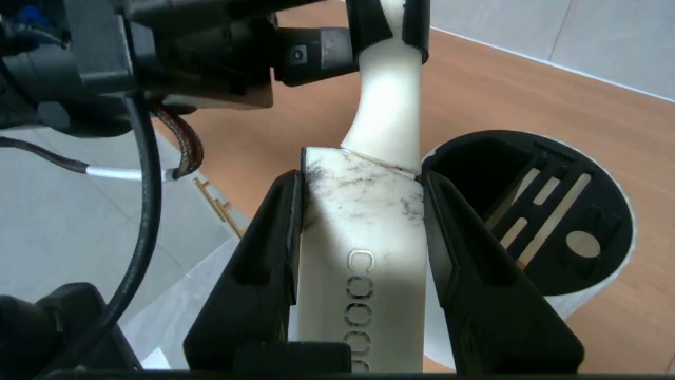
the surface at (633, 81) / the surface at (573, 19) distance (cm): 13.6
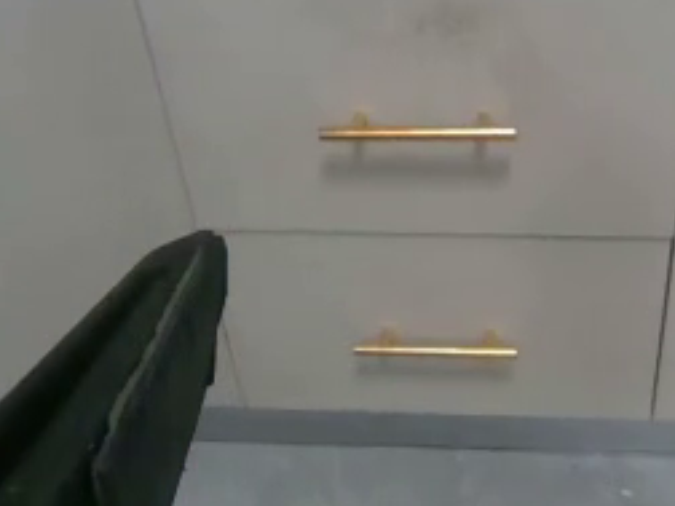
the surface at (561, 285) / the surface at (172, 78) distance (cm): 35.8
